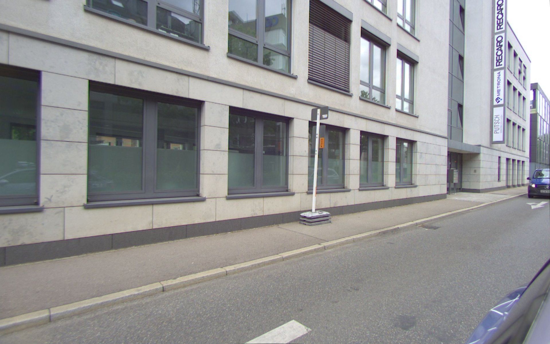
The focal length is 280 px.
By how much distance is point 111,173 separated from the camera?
512cm

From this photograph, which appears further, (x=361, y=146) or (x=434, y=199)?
(x=434, y=199)

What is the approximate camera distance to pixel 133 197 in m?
5.32

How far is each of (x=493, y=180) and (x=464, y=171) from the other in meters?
3.34

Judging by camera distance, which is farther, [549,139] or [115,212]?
[549,139]

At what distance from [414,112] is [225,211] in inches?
409

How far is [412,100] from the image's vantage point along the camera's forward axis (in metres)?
13.3

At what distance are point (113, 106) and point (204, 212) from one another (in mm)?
4043

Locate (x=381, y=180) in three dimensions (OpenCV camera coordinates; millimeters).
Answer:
(4478, 460, 11548)

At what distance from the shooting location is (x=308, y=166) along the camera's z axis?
844 centimetres

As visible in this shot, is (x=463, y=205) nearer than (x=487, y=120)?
Yes

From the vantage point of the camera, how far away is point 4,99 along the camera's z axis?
695cm

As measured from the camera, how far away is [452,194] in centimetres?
1691

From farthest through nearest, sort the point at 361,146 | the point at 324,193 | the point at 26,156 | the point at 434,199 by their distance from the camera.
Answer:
1. the point at 434,199
2. the point at 361,146
3. the point at 324,193
4. the point at 26,156

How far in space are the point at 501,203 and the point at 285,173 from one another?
1278 cm

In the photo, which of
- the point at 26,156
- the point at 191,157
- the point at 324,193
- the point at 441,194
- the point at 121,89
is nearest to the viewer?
the point at 26,156

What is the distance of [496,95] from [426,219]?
19.1 meters

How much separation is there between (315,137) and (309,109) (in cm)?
90

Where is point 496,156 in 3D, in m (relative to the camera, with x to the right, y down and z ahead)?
(17.72, -0.91, 22.40)

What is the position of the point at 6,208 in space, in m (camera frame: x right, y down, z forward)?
(-3.73, 0.54, 4.00)

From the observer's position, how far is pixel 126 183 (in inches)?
207

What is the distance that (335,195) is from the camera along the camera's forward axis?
9.00m

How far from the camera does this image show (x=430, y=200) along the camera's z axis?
13.8 metres
